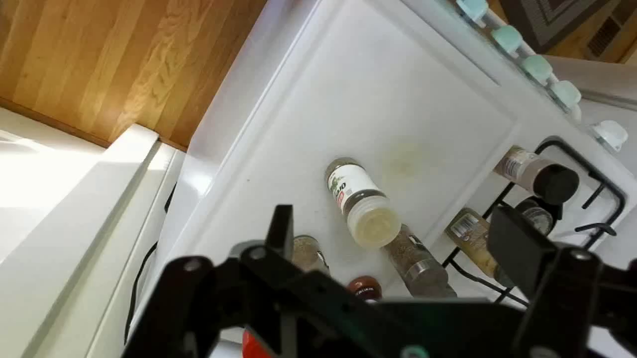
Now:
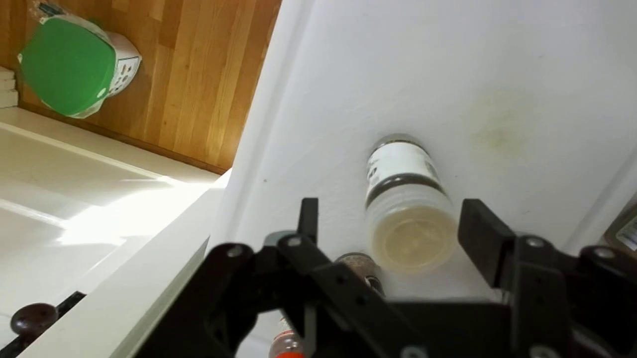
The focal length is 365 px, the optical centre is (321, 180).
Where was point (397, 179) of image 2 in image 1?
[366, 193]
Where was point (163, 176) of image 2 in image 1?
[24, 139]
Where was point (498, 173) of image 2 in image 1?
[400, 187]
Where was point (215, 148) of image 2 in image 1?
[90, 113]
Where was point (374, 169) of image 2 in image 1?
[343, 183]
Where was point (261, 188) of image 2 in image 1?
[243, 185]
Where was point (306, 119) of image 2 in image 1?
[288, 139]
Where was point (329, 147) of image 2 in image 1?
[300, 161]
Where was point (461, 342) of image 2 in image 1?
on the gripper
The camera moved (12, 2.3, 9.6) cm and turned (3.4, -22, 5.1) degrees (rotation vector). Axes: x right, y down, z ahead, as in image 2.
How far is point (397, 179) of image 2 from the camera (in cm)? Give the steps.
Same point in image 1: (366, 193)
Lens distortion: small
Without the rotation = (366, 193) rotated by (-3.4, 22, -5.1) degrees = (526, 207)
Shift in x = 526 − 397 = 129 px
Pixels from centre = 526 − 321 = 205 px
Depth = (focal length × move right − pixels from centre × move ahead) ÷ shift = (365 × 12 − 205 × 9.6) ÷ 129 = (4380 − 1968) ÷ 129 = 2412 ÷ 129 = 18.7 cm
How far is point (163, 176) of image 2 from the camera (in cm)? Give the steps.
Same point in image 1: (24, 139)
Lens distortion: small
Without the rotation = (24, 139) rotated by (-3.4, 22, -5.1) degrees = (208, 183)
Shift in x = 208 − 163 = 45 px
Pixels from centre = 208 − 321 = -113 px
Depth = (focal length × move right − pixels from centre × move ahead) ÷ shift = (365 × 12 − (-113) × 9.6) ÷ 45 = (4380 − (-1084.8)) ÷ 45 = 5464.8 ÷ 45 = 121.4 cm
